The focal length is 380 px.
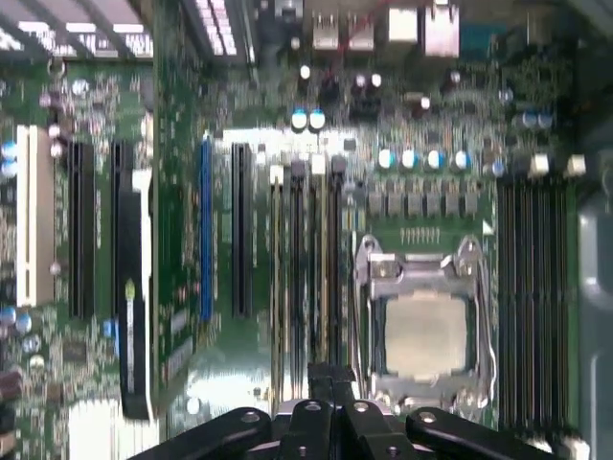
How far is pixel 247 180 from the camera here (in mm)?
199

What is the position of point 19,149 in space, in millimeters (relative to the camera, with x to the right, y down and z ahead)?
(-138, -42, 181)

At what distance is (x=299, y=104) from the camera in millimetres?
203

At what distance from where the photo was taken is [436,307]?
199mm

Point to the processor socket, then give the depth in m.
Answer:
[421,331], 0.198 m

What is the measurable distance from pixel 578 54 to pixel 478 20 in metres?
0.068

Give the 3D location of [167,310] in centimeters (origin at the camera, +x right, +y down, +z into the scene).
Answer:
(-5.0, 2.7, 13.7)

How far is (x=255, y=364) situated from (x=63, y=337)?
0.100 m

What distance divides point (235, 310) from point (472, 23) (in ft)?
0.628

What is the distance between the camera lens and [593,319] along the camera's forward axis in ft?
0.670

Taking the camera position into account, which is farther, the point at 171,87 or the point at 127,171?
the point at 127,171

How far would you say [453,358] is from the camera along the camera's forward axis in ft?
0.653

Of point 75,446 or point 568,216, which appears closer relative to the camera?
point 75,446

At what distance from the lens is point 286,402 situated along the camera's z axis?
0.387 ft

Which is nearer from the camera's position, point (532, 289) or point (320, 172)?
point (320, 172)

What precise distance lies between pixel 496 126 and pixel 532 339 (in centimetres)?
11.9

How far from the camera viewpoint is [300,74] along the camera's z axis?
197 millimetres

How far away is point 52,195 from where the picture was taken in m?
0.192
